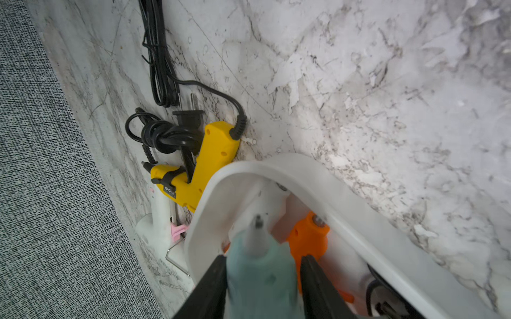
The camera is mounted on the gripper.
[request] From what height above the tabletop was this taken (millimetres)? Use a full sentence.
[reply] The lens's height over the tabletop is 131 mm.
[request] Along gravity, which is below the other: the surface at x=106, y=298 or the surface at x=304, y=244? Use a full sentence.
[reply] Of the surface at x=106, y=298 and the surface at x=304, y=244, the surface at x=304, y=244 is lower.
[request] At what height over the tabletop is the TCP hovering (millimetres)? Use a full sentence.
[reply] The fingertips are 69 mm off the tabletop.
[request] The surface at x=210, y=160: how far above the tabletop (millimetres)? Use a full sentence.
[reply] Measured up from the tabletop, the surface at x=210, y=160 is at 19 mm.
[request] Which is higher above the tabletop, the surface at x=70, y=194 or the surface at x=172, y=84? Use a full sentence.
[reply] The one that's higher is the surface at x=70, y=194.
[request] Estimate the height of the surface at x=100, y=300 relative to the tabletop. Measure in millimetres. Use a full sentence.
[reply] The surface at x=100, y=300 is 63 mm above the tabletop.
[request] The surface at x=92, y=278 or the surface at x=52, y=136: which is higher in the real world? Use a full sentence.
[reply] The one that's higher is the surface at x=92, y=278.
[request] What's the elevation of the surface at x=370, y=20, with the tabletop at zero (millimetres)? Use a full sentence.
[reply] Relative to the tabletop, the height of the surface at x=370, y=20 is 0 mm.
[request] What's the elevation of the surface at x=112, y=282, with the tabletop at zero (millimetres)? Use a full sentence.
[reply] Measured up from the tabletop, the surface at x=112, y=282 is at 32 mm.
